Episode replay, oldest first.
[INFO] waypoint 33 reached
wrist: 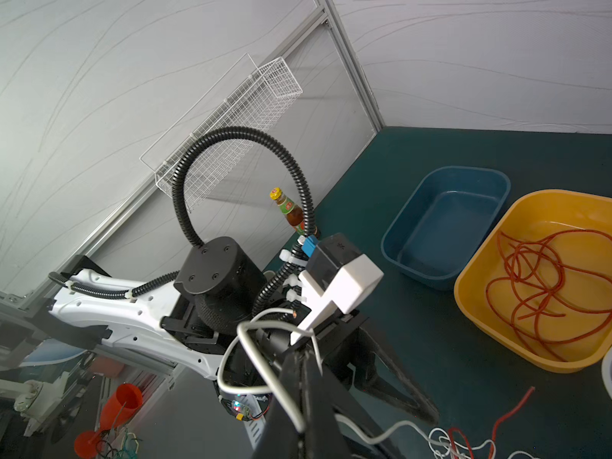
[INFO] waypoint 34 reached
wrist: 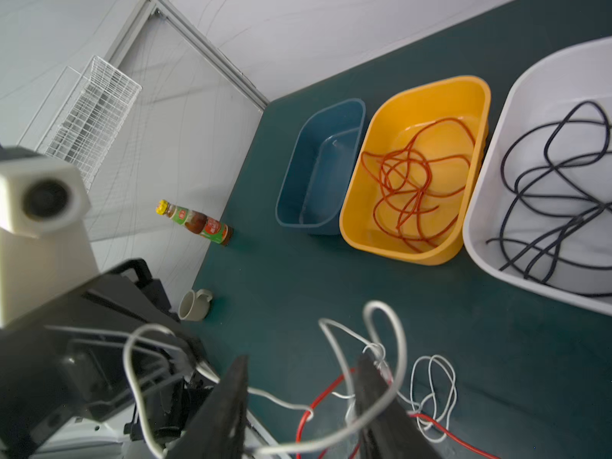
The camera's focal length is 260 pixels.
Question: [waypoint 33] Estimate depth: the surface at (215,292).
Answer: roughly 0.217 m

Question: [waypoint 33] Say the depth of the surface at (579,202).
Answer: roughly 0.415 m

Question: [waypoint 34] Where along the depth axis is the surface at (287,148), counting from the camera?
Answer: roughly 0.695 m

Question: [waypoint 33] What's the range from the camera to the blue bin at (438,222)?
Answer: roughly 0.583 m

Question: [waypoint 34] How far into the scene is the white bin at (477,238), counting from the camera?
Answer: roughly 0.283 m

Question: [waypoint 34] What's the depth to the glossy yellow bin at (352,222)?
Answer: roughly 0.402 m

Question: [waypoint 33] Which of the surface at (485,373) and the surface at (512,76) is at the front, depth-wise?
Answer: the surface at (485,373)

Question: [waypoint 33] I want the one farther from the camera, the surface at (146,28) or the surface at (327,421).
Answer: the surface at (146,28)

